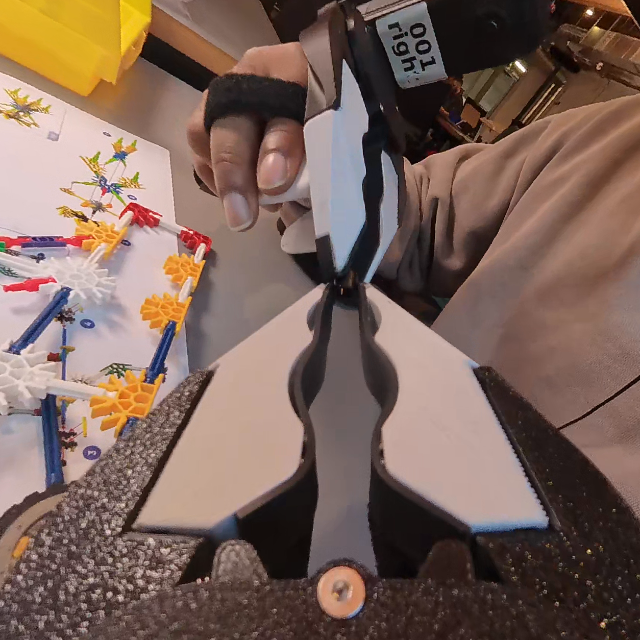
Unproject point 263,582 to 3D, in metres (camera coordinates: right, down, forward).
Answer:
(-0.007, 0.034, 0.053)

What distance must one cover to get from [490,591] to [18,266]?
25.8 centimetres

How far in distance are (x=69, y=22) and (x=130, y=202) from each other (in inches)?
6.73

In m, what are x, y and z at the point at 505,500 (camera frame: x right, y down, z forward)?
(0.031, 0.030, 0.064)

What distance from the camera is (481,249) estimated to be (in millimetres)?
399

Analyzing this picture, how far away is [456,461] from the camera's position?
7.2 centimetres

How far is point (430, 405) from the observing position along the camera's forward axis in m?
0.084

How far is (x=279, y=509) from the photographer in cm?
6.7

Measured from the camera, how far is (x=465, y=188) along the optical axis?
15.82 inches

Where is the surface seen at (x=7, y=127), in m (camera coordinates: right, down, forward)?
(-0.218, -0.136, 0.318)

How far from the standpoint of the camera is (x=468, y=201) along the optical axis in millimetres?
398

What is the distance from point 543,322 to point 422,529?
23.6 centimetres

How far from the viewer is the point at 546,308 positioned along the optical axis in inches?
10.29

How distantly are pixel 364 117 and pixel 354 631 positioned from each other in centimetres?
19.0

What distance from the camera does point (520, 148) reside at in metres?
0.377

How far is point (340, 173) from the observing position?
0.155m
